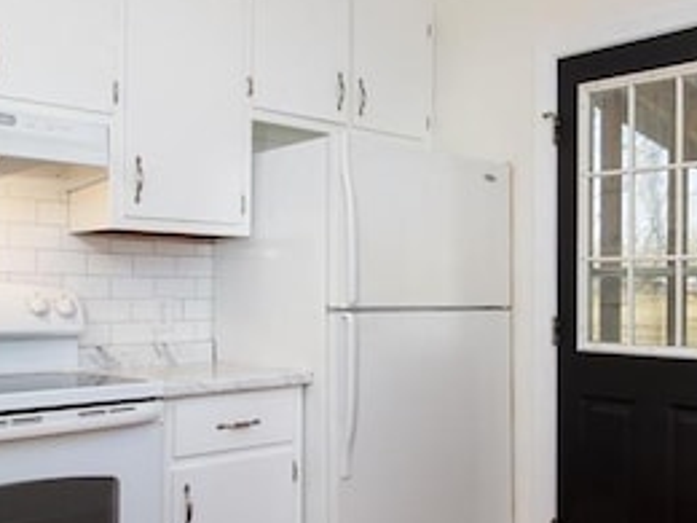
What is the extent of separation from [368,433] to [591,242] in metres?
1.05

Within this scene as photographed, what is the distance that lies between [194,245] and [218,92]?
0.61 metres

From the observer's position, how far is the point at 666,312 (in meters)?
2.68

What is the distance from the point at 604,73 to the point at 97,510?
213 centimetres

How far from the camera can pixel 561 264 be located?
3019 millimetres

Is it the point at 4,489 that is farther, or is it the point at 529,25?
the point at 529,25

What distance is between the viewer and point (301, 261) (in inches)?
112

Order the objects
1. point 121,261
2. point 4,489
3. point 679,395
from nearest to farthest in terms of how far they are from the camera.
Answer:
point 4,489 → point 679,395 → point 121,261

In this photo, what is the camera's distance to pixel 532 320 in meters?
3.10

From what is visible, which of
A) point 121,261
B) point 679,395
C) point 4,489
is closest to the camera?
point 4,489

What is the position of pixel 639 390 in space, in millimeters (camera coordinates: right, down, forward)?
(999, 442, 2725)

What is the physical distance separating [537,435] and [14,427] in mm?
1743

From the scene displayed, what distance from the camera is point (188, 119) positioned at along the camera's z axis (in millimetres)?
2858

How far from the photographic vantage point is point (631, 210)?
111 inches

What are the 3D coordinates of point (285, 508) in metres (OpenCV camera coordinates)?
(-0.19, 0.79, 2.73)

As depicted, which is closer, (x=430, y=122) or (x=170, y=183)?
(x=170, y=183)

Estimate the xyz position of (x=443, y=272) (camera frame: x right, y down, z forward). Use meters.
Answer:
(0.35, 0.04, 2.96)

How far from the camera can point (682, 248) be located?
8.65 ft

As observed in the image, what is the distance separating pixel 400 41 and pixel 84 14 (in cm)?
123

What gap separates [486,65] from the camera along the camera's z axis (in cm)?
334

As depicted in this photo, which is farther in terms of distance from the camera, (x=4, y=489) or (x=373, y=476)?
(x=373, y=476)

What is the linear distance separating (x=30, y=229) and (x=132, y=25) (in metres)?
0.72

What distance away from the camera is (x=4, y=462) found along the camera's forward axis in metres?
2.19
